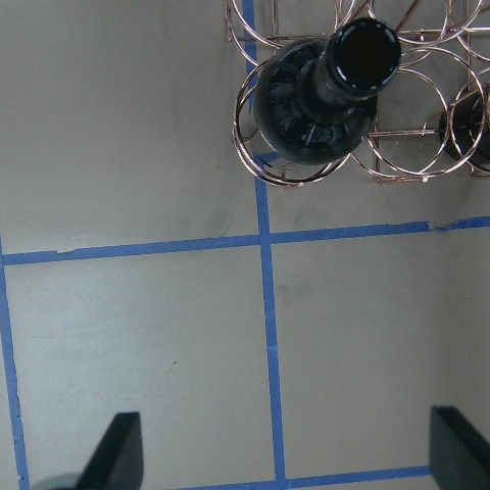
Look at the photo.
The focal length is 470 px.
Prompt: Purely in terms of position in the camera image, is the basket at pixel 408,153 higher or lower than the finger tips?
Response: Higher.

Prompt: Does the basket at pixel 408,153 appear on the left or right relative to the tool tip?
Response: Right.

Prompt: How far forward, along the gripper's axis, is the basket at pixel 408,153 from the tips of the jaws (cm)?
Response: 28cm.

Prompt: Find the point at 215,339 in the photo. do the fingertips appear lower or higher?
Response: Lower.

